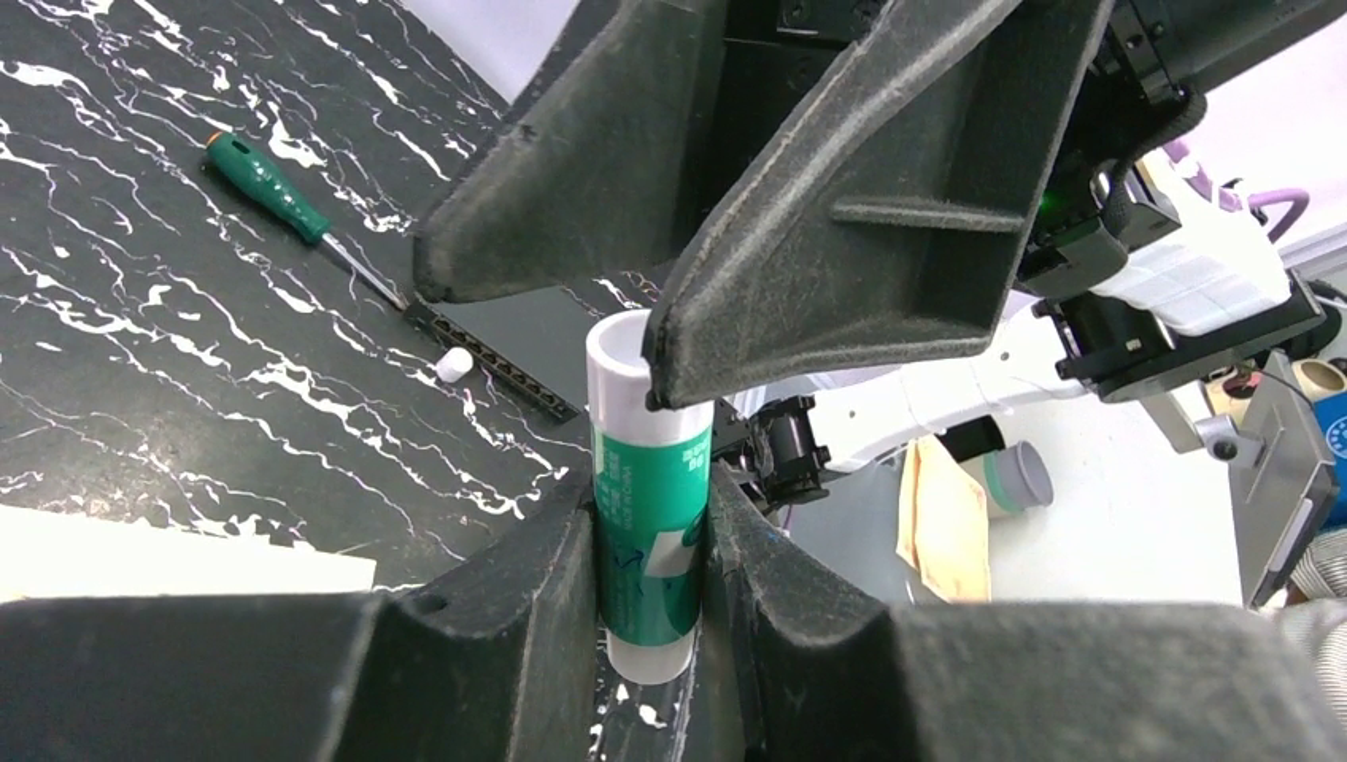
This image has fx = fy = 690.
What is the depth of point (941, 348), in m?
0.124
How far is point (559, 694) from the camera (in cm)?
8.5
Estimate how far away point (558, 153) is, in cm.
11.3
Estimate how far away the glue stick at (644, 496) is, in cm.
11.2
